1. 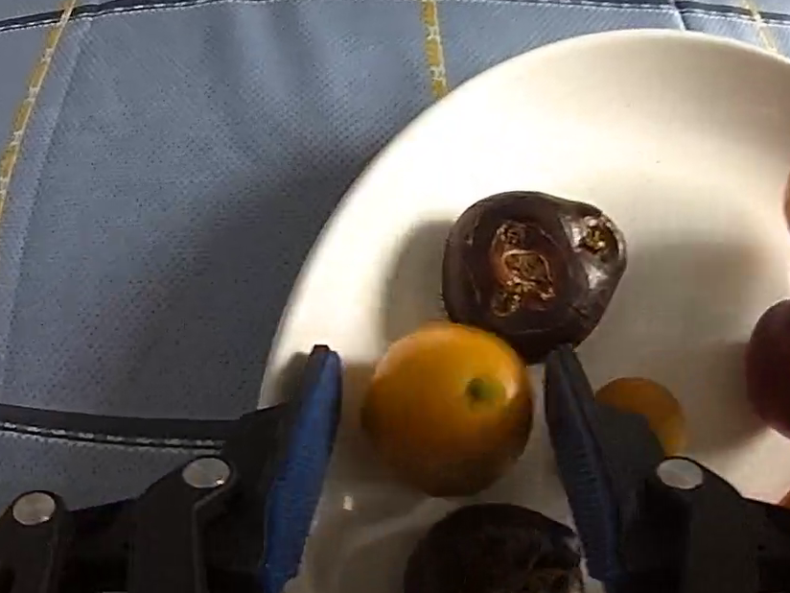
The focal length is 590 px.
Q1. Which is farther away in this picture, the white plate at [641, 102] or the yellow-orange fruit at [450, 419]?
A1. white plate

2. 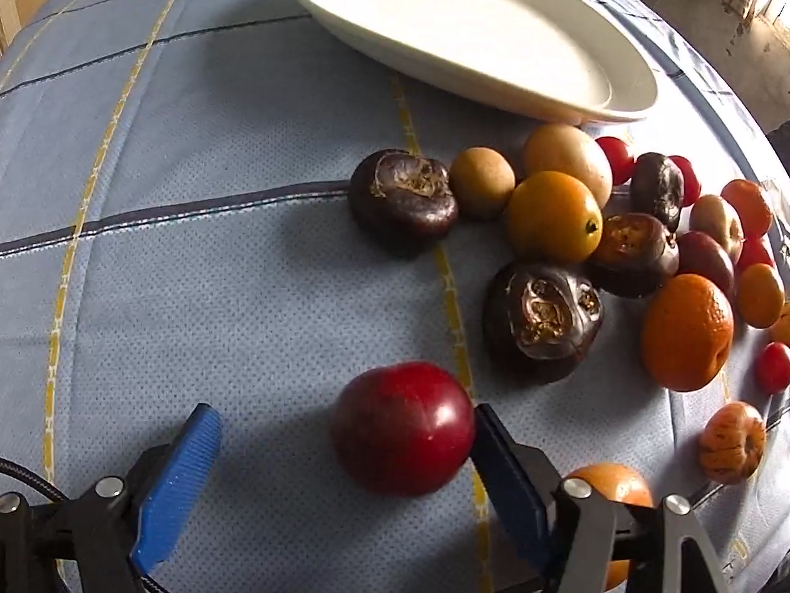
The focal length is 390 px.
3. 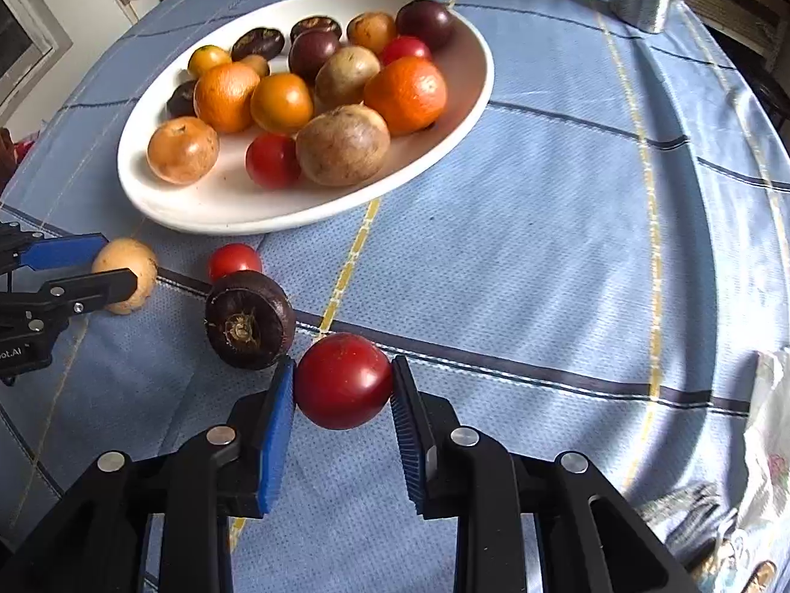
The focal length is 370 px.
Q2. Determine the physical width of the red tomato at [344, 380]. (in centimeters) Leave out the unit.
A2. 3.0

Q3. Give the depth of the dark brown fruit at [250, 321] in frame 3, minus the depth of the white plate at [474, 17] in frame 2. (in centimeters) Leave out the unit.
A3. -5.5

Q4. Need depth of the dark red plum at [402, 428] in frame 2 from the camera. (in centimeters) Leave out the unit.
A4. 8.6

